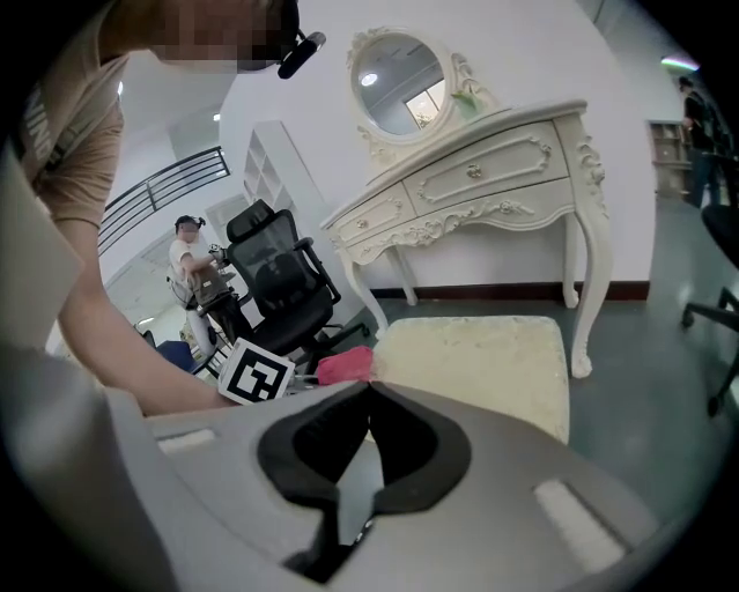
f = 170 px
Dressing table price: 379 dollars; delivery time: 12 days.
**Guess how far the cloth @ x=342, y=365 is from the lens.**
28.6cm

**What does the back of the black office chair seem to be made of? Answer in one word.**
Mesh

**How far does the camera sit from the seat @ x=485, y=361?**
22.1cm

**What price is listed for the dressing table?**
The listed price is 379 dollars.

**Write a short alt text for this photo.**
A wide-angle view over a gripper's black jaws shows an ornate white dressing table with a mirror, a pale stool and people in an office-like room.

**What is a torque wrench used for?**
A torque wrench is used to tighten a nut or bolt to a set amount of turning force.

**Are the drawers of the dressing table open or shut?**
The drawers of the dressing table are shut.

